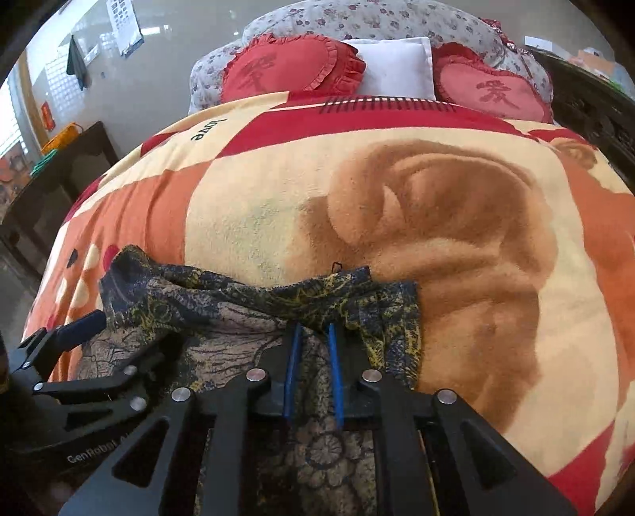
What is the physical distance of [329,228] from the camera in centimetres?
12.7

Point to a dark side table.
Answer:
[59, 179]

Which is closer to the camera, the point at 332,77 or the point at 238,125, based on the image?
the point at 238,125

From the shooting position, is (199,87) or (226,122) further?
(199,87)

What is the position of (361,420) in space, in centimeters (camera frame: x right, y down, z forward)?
(1.3, 4.7, 6.3)

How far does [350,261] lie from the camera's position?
120 mm

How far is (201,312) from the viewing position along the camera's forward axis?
116mm

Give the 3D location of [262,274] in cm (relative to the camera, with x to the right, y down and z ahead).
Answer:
(-3.0, 0.4, 13.1)

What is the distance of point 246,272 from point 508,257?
0.460ft

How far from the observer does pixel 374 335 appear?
102mm

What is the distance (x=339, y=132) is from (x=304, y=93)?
0.227 m

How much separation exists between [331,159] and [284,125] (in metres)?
0.097

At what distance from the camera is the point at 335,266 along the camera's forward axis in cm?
12.2

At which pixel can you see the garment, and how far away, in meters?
(222, 330), 0.119 meters

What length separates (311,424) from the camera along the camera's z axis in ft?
0.291

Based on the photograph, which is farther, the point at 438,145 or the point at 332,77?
the point at 332,77

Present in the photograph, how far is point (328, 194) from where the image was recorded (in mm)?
131

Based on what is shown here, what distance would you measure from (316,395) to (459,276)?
85 millimetres

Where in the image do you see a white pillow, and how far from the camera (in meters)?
[396, 65], 0.423 meters

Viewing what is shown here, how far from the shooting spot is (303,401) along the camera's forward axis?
0.095 m
